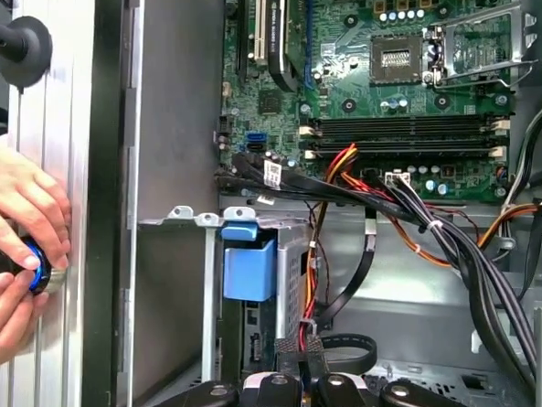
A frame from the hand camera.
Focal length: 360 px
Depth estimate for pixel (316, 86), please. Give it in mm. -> The depth is 320 mm.
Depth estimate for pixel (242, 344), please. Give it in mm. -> The depth is 193 mm.
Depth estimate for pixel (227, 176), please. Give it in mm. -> The depth is 294 mm.
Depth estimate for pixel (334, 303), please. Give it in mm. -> The depth is 282 mm.
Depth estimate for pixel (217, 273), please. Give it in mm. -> The depth is 197 mm.
